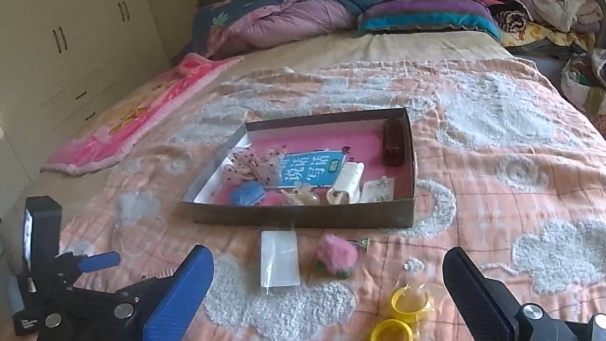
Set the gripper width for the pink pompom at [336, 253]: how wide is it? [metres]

0.039 metres

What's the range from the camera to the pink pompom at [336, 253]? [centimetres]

26.7 centimetres

